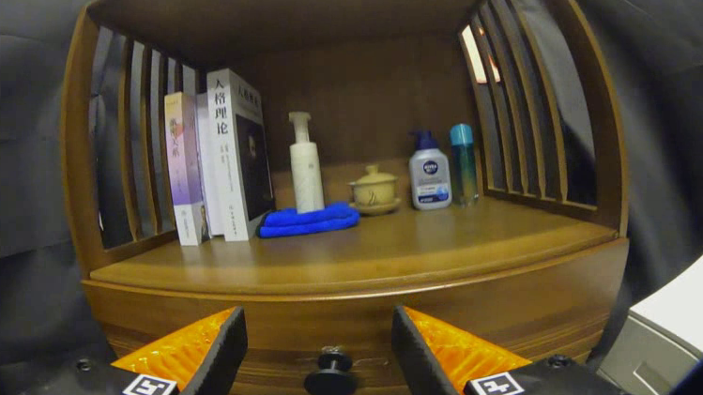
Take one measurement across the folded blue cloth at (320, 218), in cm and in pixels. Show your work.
Real size ≈ 13.2 cm
Endpoints: (260, 226), (359, 214)
Size in pixels = √((359 - 260)² + (226 - 214)²) = 100 px
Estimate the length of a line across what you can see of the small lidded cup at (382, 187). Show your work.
Real size ≈ 7.6 cm
Endpoints: (352, 194), (399, 184)
Size in pixels = √((399 - 352)² + (194 - 184)²) = 48 px
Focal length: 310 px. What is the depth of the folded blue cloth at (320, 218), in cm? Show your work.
Depth = focal length × real size / size in pixels = 310 × 13.2 / 100 = 40.9 cm
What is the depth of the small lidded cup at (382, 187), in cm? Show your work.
Depth = focal length × real size / size in pixels = 310 × 7.6 / 48 = 49.1 cm
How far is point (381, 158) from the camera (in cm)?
54.8
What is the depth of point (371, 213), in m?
0.47
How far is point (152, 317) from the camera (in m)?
0.23
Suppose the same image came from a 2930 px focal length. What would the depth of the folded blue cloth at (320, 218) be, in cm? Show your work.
Depth = focal length × real size / size in pixels = 2930 × 13.2 / 100 = 386.8 cm
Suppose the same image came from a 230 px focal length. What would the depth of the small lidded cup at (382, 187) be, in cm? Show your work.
Depth = focal length × real size / size in pixels = 230 × 7.6 / 48 = 36.4 cm
